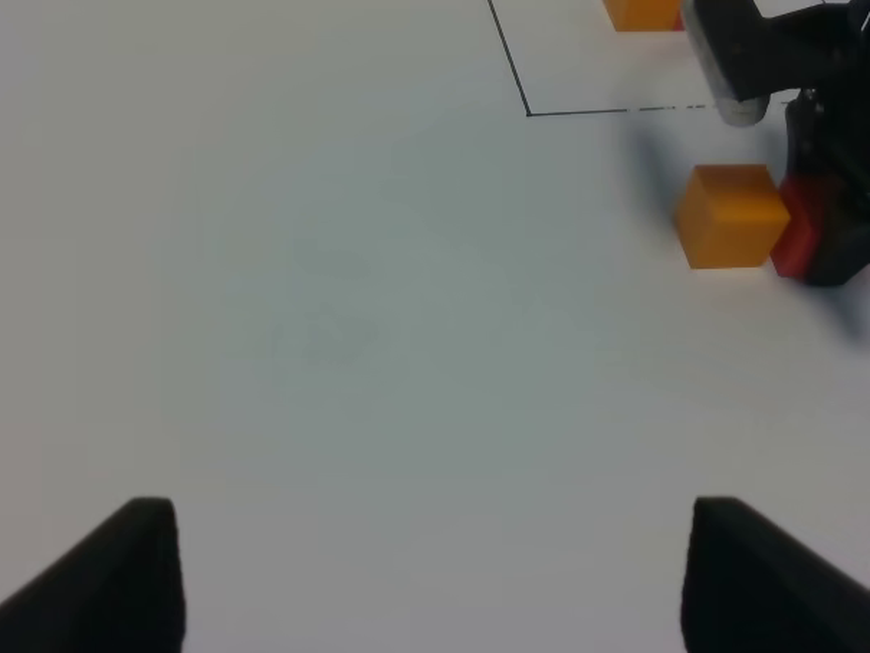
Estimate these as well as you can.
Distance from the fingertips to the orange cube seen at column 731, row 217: 376 millimetres.
